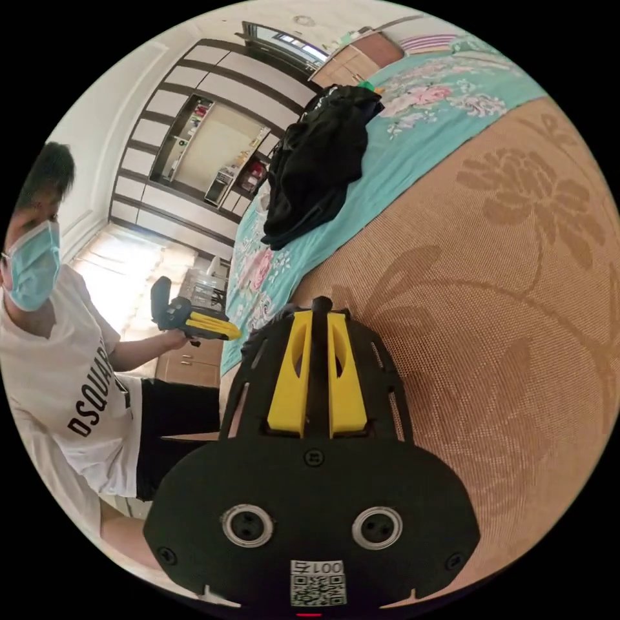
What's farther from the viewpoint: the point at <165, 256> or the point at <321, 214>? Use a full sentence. Ranking the point at <165, 256> and the point at <321, 214> by depth, the farther comes out as the point at <165, 256>.
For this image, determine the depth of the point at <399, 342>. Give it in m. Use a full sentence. In camera coordinates, the point at <399, 342> has a depth of 0.179m.
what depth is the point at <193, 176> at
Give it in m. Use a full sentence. In camera coordinates, the point at <193, 176> has a depth of 2.389m.
